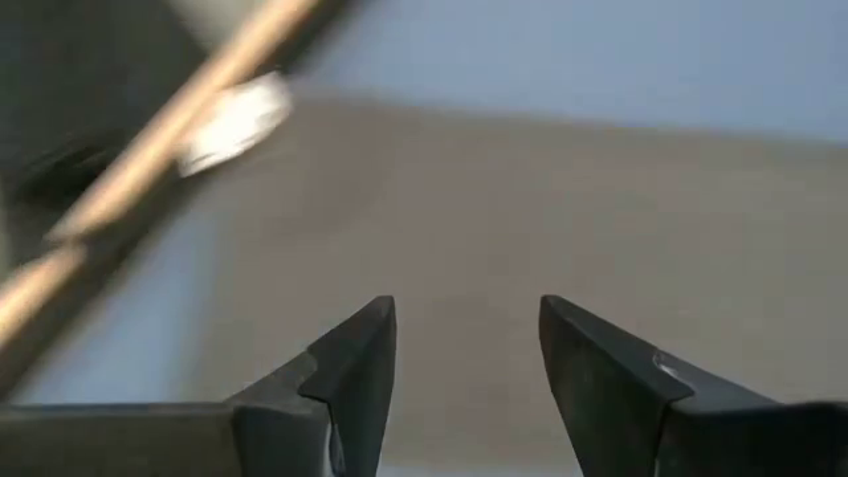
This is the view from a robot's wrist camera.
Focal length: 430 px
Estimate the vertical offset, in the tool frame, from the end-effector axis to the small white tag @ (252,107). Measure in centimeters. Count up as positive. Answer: 4.4
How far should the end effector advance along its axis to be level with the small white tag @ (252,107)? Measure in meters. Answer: 0.188
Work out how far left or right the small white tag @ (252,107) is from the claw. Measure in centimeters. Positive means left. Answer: 12.3
